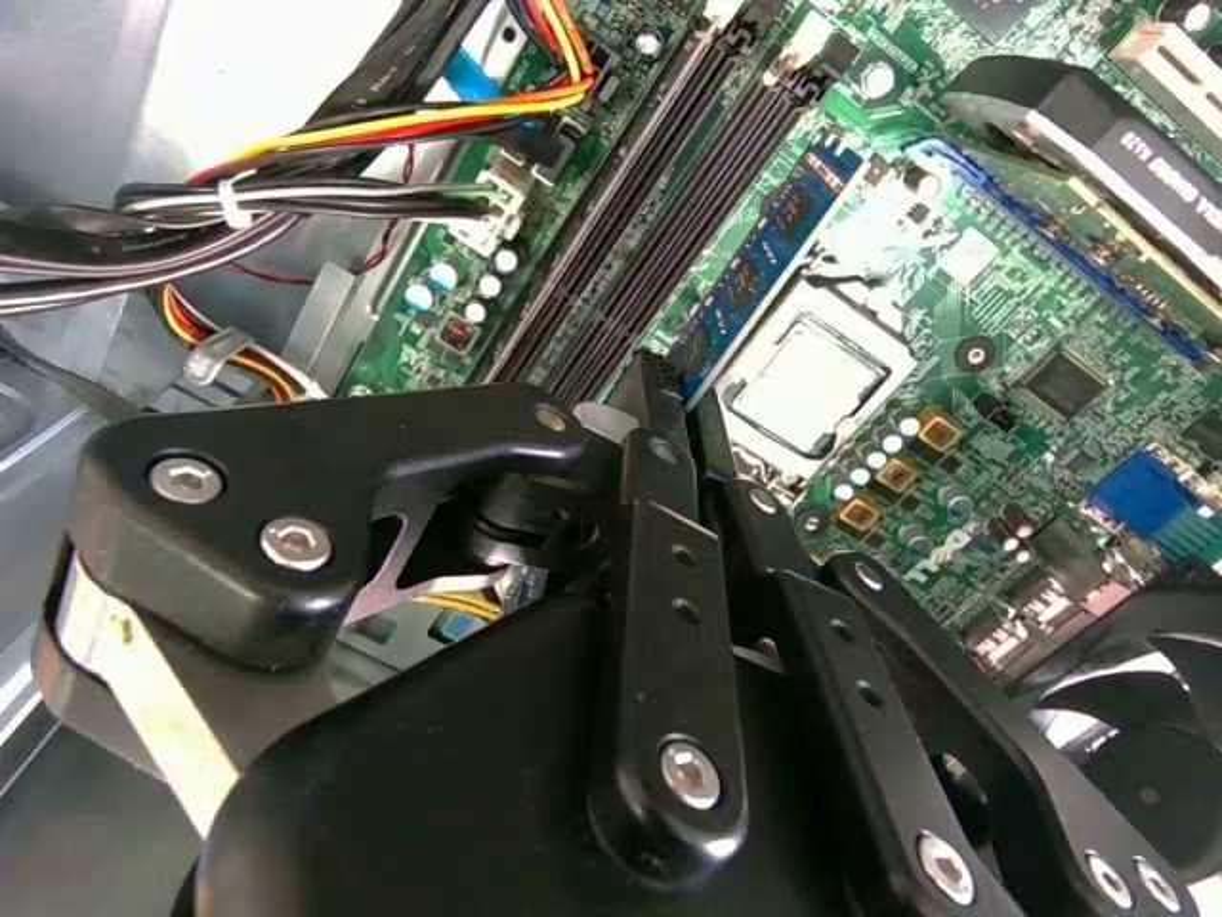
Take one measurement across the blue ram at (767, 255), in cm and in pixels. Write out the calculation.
Actual span ~ 5.6 cm
Edges: (682, 384), (843, 142)
Span in the image = sqrt((843 - 682)**2 + (384 - 142)**2) = 291 px
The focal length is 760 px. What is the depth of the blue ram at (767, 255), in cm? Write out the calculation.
Depth = focal length * actual span / span in the image = 760 * 5.6 / 291 = 14.6 cm
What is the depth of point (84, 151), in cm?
22.2
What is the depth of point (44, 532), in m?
0.205
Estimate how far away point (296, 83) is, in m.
0.210
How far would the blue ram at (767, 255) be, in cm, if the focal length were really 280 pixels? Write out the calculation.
Depth = focal length * actual span / span in the image = 280 * 5.6 / 291 = 5.4 cm
